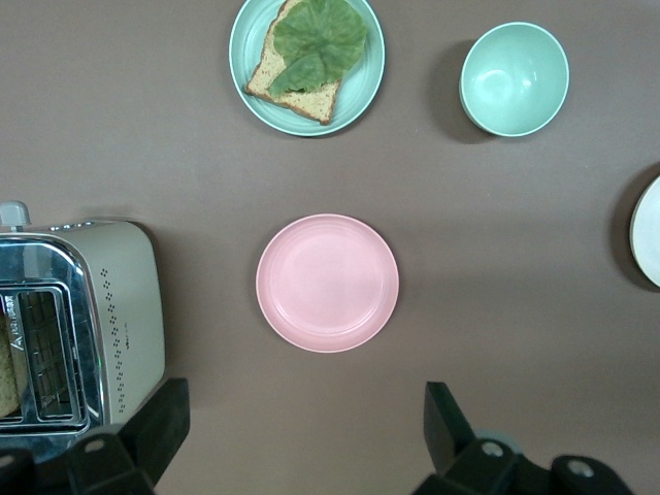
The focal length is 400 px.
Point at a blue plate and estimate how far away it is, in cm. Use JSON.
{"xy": [358, 88], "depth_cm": 52.4}
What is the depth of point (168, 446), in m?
0.134
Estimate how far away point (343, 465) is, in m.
0.622
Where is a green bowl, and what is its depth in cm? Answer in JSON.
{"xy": [514, 76], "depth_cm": 52.6}
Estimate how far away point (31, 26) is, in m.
0.512
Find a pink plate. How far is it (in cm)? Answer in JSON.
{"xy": [326, 272], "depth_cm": 56.9}
